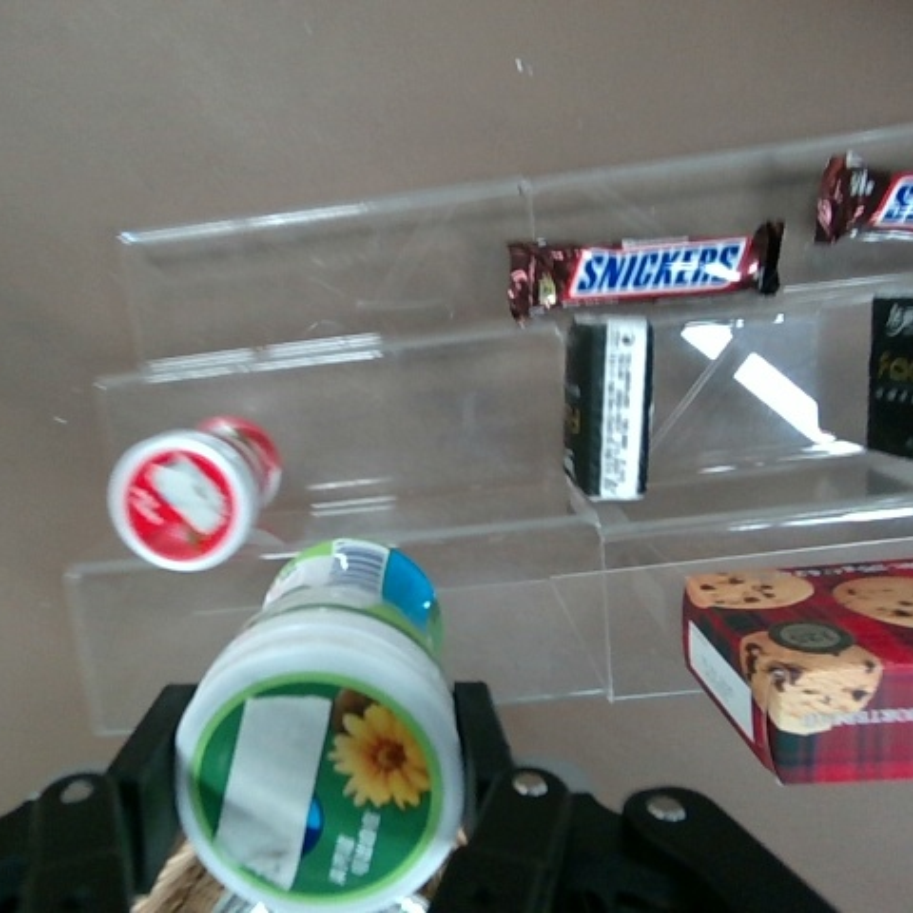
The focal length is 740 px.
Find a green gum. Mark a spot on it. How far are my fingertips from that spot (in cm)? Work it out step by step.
Where the fingertips would meet: pixel (328, 709), depth ≈ 15.5 cm
Green gum: pixel (320, 763), depth ≈ 13.1 cm
Ahead = object depth - fingertip depth = 13.1 - 15.5 = -2.4 cm
Right of the fingertips ≈ 0.0 cm
Down from the fingertips ≈ 0.2 cm
Total distance = sqrt(ahead^2 + right^2 + down^2) = sqrt((-2.4)^2 + 0.0^2 + 0.2^2) = 2.4 cm
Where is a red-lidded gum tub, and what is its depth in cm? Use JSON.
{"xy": [189, 495], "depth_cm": 28.6}
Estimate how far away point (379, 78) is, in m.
0.42
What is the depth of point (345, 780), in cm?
13.1
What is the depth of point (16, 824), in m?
0.10
